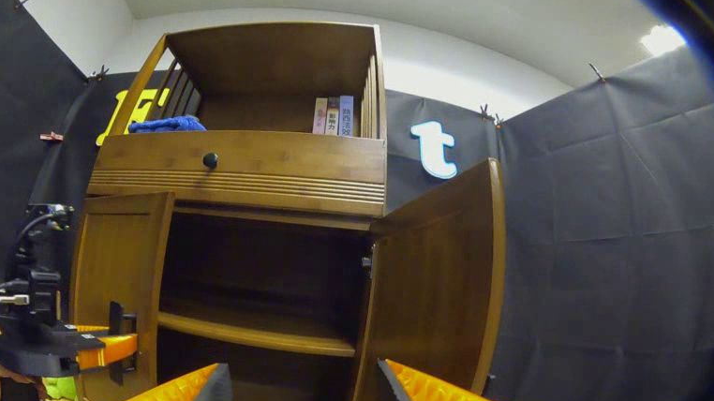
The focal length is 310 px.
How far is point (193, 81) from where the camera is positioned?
2.804 feet

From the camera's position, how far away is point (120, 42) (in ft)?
4.793

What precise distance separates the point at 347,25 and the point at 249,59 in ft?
1.065

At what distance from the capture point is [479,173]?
0.672ft

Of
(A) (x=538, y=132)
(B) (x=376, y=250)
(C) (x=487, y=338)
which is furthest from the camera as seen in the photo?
(A) (x=538, y=132)

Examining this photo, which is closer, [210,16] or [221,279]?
[221,279]

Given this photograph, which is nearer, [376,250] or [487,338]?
[487,338]

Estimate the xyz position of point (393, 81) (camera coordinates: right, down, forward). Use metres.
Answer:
(0.225, -0.748, 1.559)

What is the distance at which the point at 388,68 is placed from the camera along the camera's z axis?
5.285 feet

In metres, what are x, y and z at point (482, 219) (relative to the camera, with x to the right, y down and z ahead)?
(0.087, 0.013, 0.195)

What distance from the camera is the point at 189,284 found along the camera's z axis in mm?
721

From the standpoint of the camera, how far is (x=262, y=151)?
0.478m

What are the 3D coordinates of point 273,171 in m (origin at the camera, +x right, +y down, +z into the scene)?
(-0.132, -0.054, 0.465)

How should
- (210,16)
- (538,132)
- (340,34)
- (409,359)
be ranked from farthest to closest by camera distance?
(210,16) > (538,132) > (340,34) > (409,359)

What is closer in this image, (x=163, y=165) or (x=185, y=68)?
(x=163, y=165)

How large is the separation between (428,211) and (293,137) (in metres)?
0.306

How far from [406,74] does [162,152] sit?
59.71 inches

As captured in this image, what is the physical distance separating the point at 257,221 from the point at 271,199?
0.177 ft

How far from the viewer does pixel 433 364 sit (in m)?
0.204

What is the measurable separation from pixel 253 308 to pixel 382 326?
489mm

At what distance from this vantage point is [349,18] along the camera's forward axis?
1.824 meters

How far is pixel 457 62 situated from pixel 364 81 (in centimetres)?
131.3

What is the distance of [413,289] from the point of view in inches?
11.01
